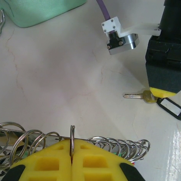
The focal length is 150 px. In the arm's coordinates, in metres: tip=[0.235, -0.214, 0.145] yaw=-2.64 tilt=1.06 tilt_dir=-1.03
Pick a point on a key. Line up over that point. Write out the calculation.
Key: pixel (139, 96)
Going straight down, the gripper lands at: (81, 173)
Offset right in the image ≈ 0.103 m
Offset up in the image ≈ 0.113 m
Image right, in the arm's axes = (cos(yaw), sin(yaw)) = (cos(-2.64), sin(-2.64)) = (-0.877, -0.481)
Image up, in the arm's axes = (-sin(yaw), cos(yaw)) = (0.481, -0.877)
Move = offset right × image right + offset up × image up = 0.103 × (-0.877, -0.481) + 0.113 × (0.481, -0.877) = (-0.036, -0.149) m
Target = tip + move = (0.235, -0.214) + (-0.036, -0.149) = (0.199, -0.363) m
Distance to move = √((-0.036)² + (-0.149)²) = 0.153 m
Lined up before moving (within 0.02 m)? 0.153 ≥ 0.02, so no
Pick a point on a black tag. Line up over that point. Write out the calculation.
Black tag: pixel (173, 109)
Going straight down, the gripper lands at: (81, 173)
Offset right in the image ≈ 0.150 m
Offset up in the image ≈ 0.086 m
Image right, in the arm's axes = (cos(yaw), sin(yaw)) = (cos(-2.64), sin(-2.64)) = (-0.877, -0.481)
Image up, in the arm's axes = (-sin(yaw), cos(yaw)) = (0.481, -0.877)
Move = offset right × image right + offset up × image up = 0.150 × (-0.877, -0.481) + 0.086 × (0.481, -0.877) = (-0.090, -0.148) m
Target = tip + move = (0.235, -0.214) + (-0.090, -0.148) = (0.145, -0.362) m
Distance to move = √((-0.090)² + (-0.148)²) = 0.173 m
Lined up before moving (within 0.02 m)? 0.173 ≥ 0.02, so no
